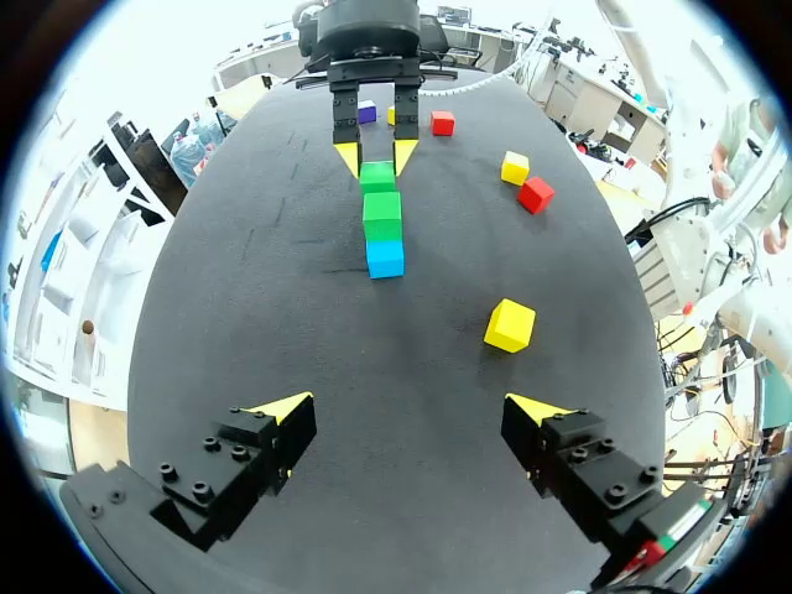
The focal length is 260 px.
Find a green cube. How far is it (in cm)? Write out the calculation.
Location: (384, 204)
Endpoints: (363, 216), (400, 216)
Apparent size = 400 - 363 = 37 px
True size ~ 2.9 cm
Distance = focal length * true size / apparent size = 260 * 2.9 / 37 = 20.4 cm
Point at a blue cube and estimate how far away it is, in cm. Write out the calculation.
Location: (384, 254)
Endpoints: (368, 260), (404, 258)
Apparent size = sqrt((404 - 368)**2 + (260 - 258)**2) = 36 px
True size ~ 3.0 cm
Distance = focal length * true size / apparent size = 260 * 3.0 / 36 = 21.7 cm
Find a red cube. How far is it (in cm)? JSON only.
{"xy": [537, 194], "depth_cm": 25.1}
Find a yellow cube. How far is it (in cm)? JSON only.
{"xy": [515, 167], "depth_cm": 27.2}
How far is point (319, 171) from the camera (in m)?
0.295
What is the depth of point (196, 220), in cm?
26.7
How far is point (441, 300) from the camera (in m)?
0.229
